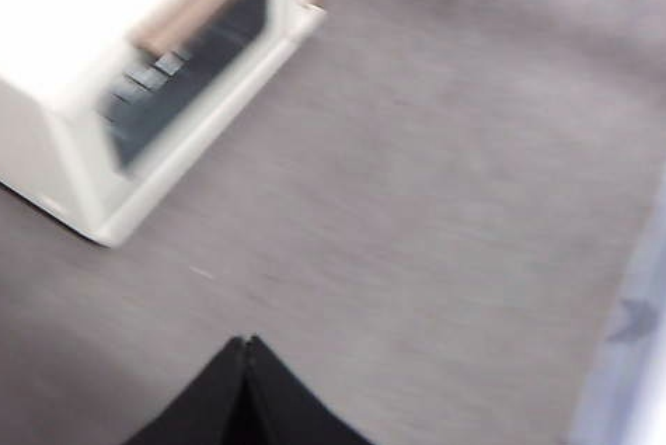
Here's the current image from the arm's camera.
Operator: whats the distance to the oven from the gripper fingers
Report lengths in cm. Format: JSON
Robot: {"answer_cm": 34.0}
